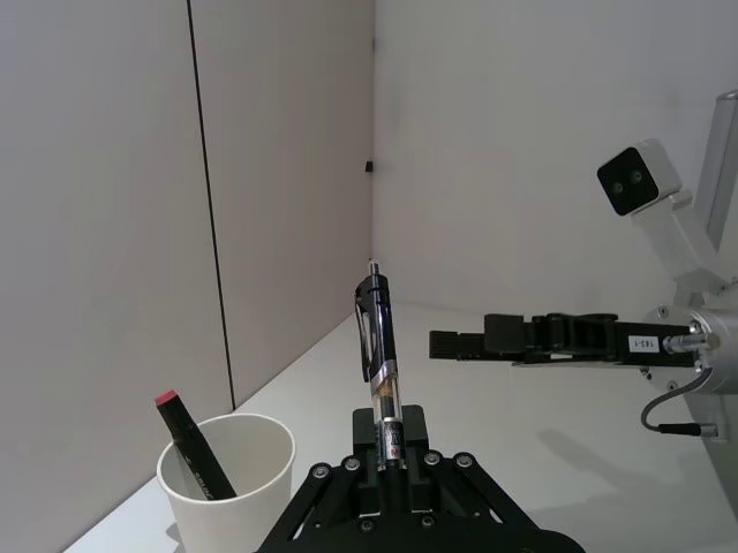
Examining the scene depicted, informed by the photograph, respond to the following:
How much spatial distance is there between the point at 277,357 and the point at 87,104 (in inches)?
15.17

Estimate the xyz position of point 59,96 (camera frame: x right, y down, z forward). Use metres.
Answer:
(-0.223, -0.124, 0.322)

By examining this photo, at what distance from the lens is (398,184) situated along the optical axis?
2.685ft

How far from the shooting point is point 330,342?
28.74 inches

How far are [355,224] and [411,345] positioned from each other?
23.3 cm

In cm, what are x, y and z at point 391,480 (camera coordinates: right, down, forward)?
(0.7, 6.7, 14.3)

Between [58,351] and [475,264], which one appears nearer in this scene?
[58,351]

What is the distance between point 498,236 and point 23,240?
0.657 metres

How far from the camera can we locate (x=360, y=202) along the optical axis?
81.1 centimetres

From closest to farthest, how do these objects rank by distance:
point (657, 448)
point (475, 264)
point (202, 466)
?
point (202, 466) < point (657, 448) < point (475, 264)

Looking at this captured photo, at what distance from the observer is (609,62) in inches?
25.29

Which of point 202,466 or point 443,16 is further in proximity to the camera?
point 443,16

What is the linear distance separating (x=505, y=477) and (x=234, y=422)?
274mm

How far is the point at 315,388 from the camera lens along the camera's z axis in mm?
601

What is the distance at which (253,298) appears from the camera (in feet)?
1.838

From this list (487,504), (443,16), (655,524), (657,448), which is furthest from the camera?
(443,16)

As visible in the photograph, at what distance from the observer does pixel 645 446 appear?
0.512m

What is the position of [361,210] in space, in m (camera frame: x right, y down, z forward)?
(-0.016, -0.107, 0.821)

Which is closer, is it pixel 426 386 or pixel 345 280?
pixel 426 386

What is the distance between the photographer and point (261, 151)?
54.3 cm

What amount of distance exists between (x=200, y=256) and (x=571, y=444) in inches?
18.04

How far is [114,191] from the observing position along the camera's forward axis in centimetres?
37.1

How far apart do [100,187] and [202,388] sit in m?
0.236
